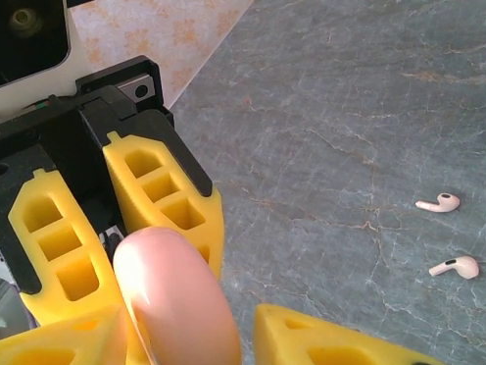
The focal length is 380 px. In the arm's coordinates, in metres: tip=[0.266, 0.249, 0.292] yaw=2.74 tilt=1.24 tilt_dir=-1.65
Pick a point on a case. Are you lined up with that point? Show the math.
Case: at (177, 323)
Where the gripper would land if lowered straight down: (190, 321)
Gap right in the image ≈ 0.002 m
Gap up in the image ≈ -0.002 m
Image right, in the arm's axes = (cos(yaw), sin(yaw)) = (cos(2.74), sin(2.74)) = (-0.920, 0.391)
Image up, in the arm's axes = (-sin(yaw), cos(yaw)) = (-0.391, -0.920)
Move = gap right * image right + gap up * image up = 0.002 * (-0.920, 0.391) + (-0.002) * (-0.391, -0.920) = (-0.001, 0.003) m
Target = tip + move = (0.266, 0.249) + (-0.001, 0.003) = (0.265, 0.252) m
Distance to move = sqrt((-0.001)^2 + 0.003^2) = 0.003 m
Lined up (within 0.02 m)? 0.003 < 0.02, so yes
